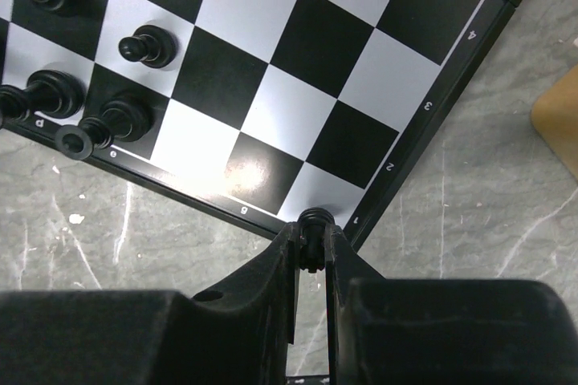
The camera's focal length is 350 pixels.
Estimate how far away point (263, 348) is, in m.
0.064
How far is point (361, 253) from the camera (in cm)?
20.1
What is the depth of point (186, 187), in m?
0.163
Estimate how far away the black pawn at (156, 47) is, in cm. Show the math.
Physical size ≈ 2.0 cm
Edges: (124, 38), (176, 53)
Apparent size = sqrt((176 - 124)^2 + (53 - 38)^2) = 54 px
Distance from the camera = focal length * physical size / apparent size = 350 * 2.0 / 54 = 13.0 cm
